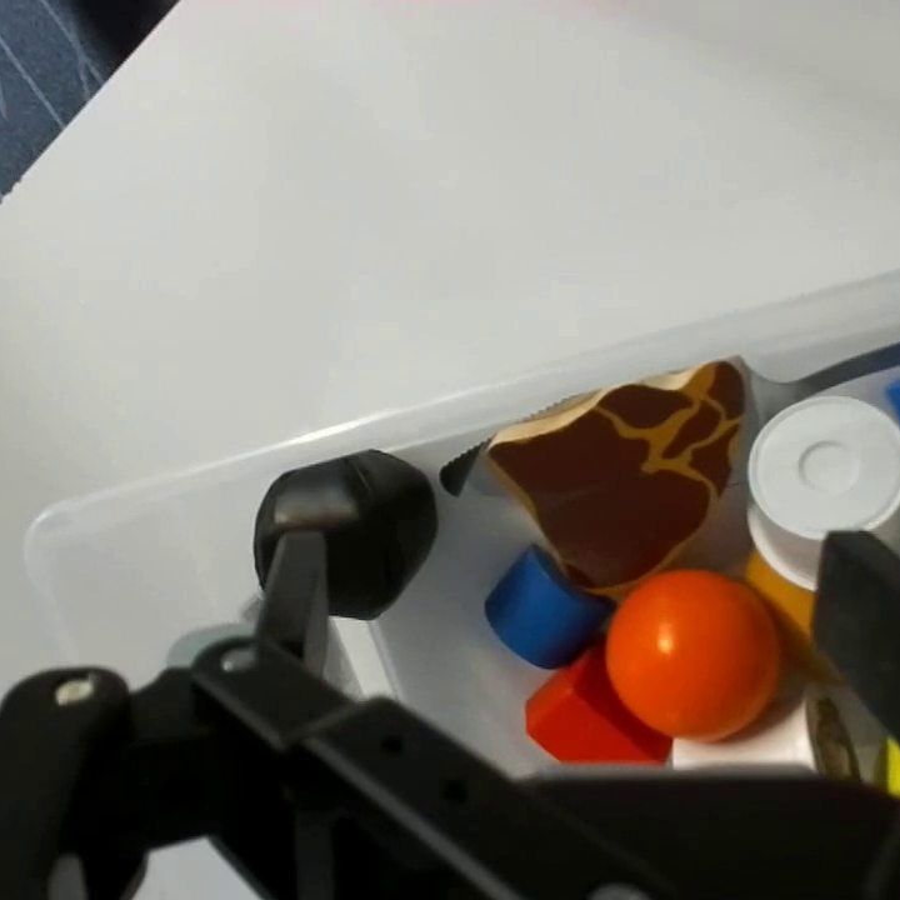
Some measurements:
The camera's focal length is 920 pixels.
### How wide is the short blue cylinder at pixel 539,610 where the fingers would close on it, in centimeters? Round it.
Just about 4 centimeters.

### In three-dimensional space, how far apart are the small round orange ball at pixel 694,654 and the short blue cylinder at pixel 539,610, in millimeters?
Roughly 55 millimeters.

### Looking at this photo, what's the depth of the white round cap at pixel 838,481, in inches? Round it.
I'd say 9 inches.

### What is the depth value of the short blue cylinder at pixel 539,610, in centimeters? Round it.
30 centimeters from the camera.

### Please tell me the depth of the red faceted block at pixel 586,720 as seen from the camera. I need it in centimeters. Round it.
The camera is 29 centimeters from the red faceted block at pixel 586,720.

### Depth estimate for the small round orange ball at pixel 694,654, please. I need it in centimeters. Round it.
Roughly 26 centimeters.

